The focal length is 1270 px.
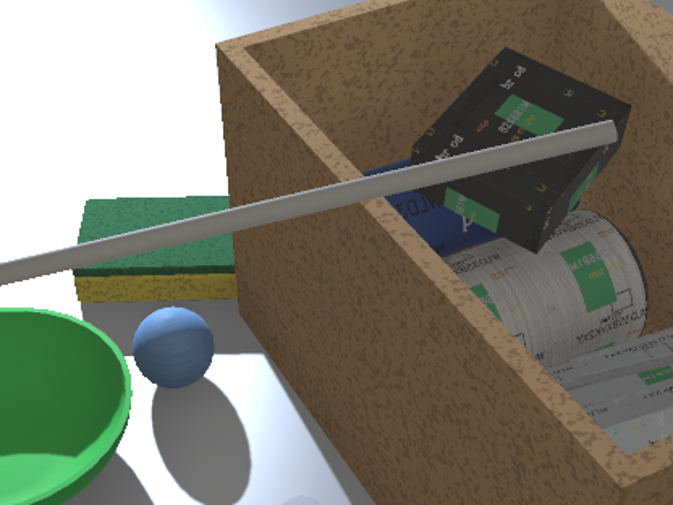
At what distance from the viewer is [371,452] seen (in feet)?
1.900

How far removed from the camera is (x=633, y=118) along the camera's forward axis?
642 mm

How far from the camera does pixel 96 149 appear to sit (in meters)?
0.820

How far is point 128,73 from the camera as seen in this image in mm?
889

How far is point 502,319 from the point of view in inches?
23.39

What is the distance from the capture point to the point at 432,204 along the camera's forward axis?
0.612 meters

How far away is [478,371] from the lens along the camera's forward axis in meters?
0.451

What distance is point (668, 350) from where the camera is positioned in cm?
56.5
